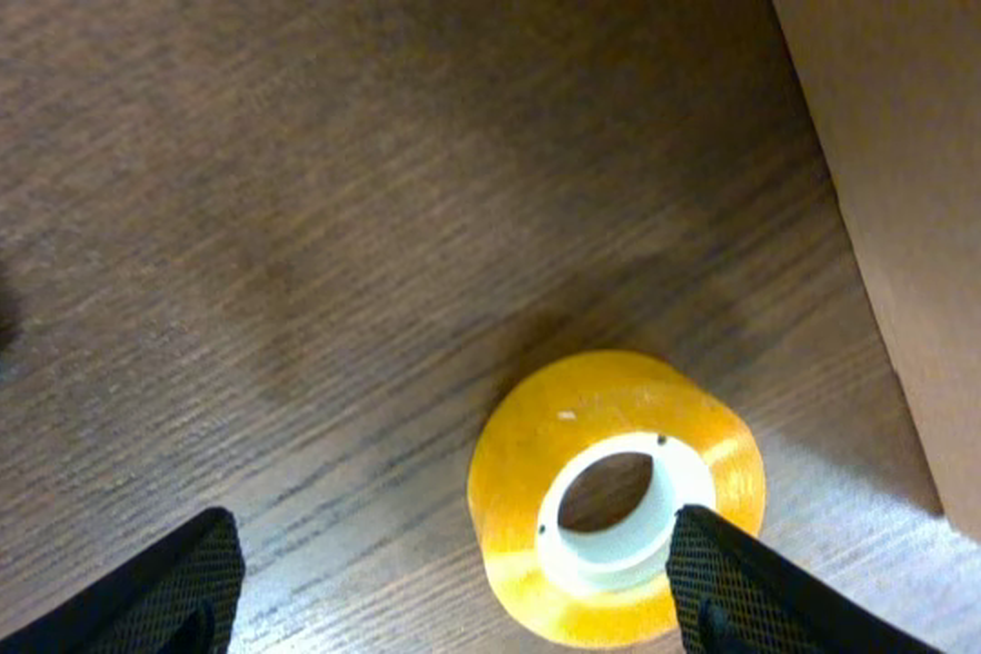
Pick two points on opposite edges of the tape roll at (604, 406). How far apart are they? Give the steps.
Actual size ≈ 5.5 cm
Edges: (505, 607), (699, 388)
Apparent size = √((699 - 505)² + (607 - 388)²) = 293 px
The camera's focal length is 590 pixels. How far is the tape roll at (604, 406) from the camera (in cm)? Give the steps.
Distance from the camera = focal length × actual size / apparent size = 590 × 5.5 / 293 = 11.1 cm
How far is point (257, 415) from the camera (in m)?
0.116
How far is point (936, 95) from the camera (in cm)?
8.3
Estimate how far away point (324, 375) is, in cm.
11.6
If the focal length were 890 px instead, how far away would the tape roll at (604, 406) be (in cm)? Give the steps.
Distance from the camera = focal length × actual size / apparent size = 890 × 5.5 / 293 = 16.7 cm
